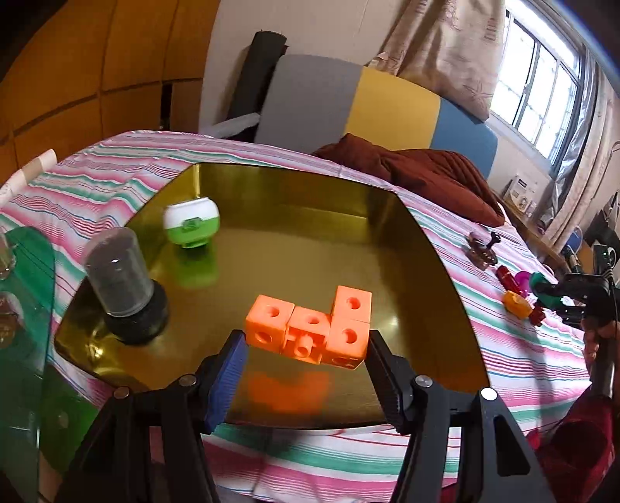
- Checking: how far is the gold tray at (x=388, y=240) from my camera right now (mm)?
- approx. 293 millimeters
- how far between the surface at (x=396, y=188) and the gold tray at (x=388, y=240)
Answer in mm.
- approx. 243 millimeters
- Distance between the surface at (x=269, y=161) and the surface at (x=428, y=93) please
Answer in mm.
- approx. 881 millimeters
